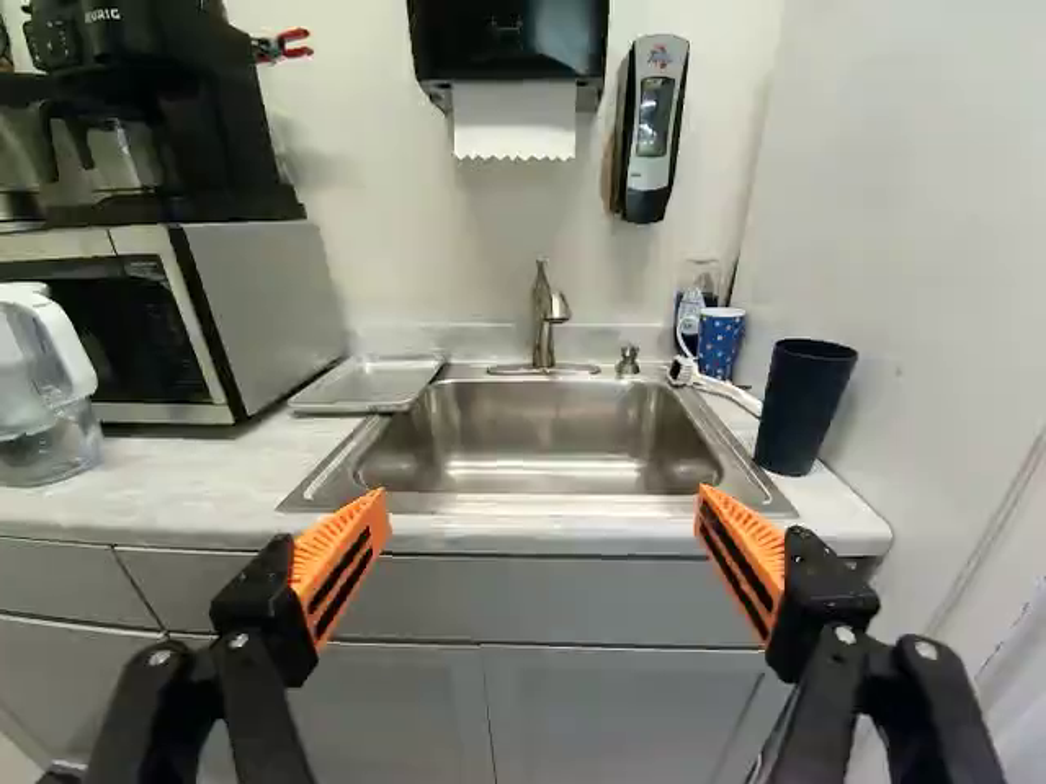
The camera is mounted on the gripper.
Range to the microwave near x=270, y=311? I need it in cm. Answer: It's roughly 68.2 cm from the lens.
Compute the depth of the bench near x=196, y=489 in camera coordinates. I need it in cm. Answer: It's about 51.9 cm away.
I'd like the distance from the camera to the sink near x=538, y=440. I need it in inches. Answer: The sink near x=538, y=440 sits about 35.5 in away.
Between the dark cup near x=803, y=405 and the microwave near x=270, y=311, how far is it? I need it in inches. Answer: ~33.1 in
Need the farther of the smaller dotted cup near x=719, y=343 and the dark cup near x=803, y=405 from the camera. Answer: the smaller dotted cup
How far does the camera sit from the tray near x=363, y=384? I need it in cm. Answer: Estimated at 82.6 cm.
